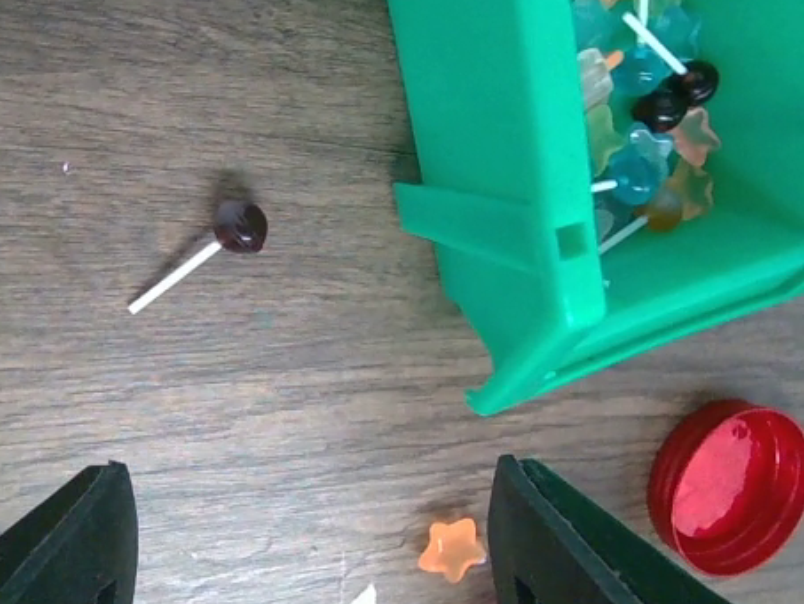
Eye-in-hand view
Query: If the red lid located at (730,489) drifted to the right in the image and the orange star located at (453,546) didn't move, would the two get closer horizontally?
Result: no
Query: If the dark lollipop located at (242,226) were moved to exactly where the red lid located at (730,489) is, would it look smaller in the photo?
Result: yes
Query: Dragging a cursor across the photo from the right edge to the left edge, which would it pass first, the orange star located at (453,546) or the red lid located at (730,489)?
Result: the red lid
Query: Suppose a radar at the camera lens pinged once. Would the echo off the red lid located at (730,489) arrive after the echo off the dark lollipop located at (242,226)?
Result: yes
